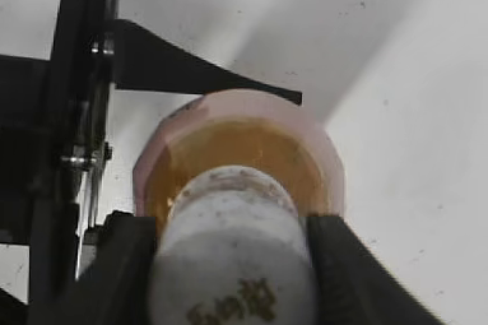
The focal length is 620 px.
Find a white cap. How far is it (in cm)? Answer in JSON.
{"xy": [232, 282], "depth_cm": 10.0}
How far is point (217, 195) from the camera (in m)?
0.11
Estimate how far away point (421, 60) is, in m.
0.34
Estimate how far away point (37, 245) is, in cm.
21.2
